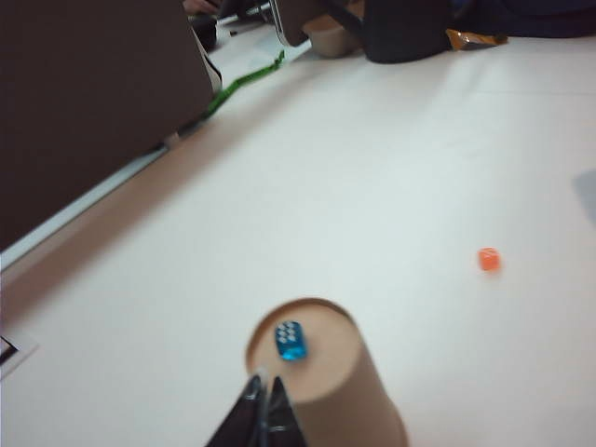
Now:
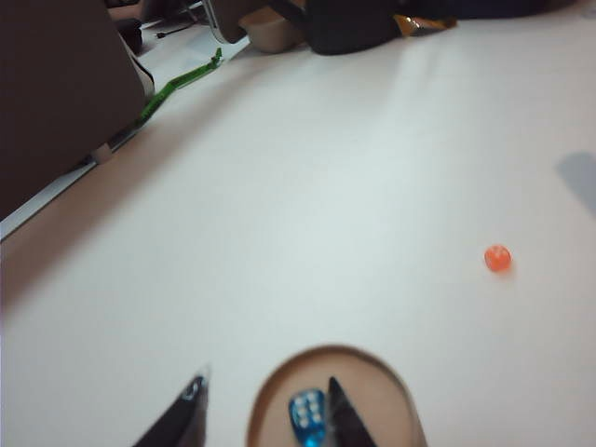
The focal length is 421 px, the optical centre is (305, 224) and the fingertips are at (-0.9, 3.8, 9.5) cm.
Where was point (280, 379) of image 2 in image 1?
[276, 316]
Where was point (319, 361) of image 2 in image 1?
[305, 308]
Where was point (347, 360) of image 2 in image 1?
[323, 310]
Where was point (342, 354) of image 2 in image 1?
[321, 305]
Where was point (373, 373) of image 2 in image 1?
[339, 319]
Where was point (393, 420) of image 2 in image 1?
[344, 348]
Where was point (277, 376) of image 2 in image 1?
[274, 314]
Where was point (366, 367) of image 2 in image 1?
[335, 315]
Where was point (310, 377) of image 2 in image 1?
[296, 317]
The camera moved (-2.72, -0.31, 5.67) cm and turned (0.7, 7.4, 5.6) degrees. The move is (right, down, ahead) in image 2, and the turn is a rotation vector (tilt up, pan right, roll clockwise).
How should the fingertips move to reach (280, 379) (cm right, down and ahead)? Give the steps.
In image 1: (276, 316)
Lens distortion: small
With the camera's turn undone = (276, 316) rotated by (-0.7, -7.4, -5.6) degrees = (230, 328)
Disparity in y = 328 - 379 = -51 px
Pixels from centre = 328 - 224 = 104 px
Depth = (focal length · move down - pixels from centre · move ahead) / disparity = (421 · (-0.31) - 104 · 5.67) / (-51) = (-130.51 - 589.68) / (-51) = -720.19 / (-51) = 14.1 cm
Right of the camera = (x - centre x) · depth / focal length = (280 - 305) · 14.1 / 421 = -0.8 cm
Down from the camera = (y - centre y) · depth / focal length = (379 - 224) · 14.1 / 421 = 5.2 cm
Offset = (right, down, depth) - fingertips = (-0.8, 5.2, 14.1) - (-0.9, 3.8, 9.5) = (0.1, 1.4, 4.6) cm
Between the fingers? no
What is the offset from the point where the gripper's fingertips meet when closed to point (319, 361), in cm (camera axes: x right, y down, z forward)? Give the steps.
In image 1: (305, 308)
Lens distortion: small
With the camera's turn undone = (305, 308) rotated by (-0.7, -7.4, -5.6) degrees = (259, 316)
Disparity in x = 259 - 319 = -60 px
Pixels from centre = 259 - 305 = -46 px
Depth = (focal length · move right - pixels from centre · move ahead) / disparity = (421 · (-2.72) - (-46) · 5.67) / (-60) = (-1145.12 - (-260.82)) / (-60) = -884.3 / (-60) = 14.7 cm
Right of the camera = (x - centre x) · depth / focal length = (319 - 305) · 14.7 / 421 = 0.5 cm
Down from the camera = (y - centre y) · depth / focal length = (361 - 224) · 14.7 / 421 = 4.8 cm
Offset = (right, down, depth) - fingertips = (0.5, 4.8, 14.7) - (-0.9, 3.8, 9.5) = (1.4, 1.0, 5.2) cm
Between the fingers? no
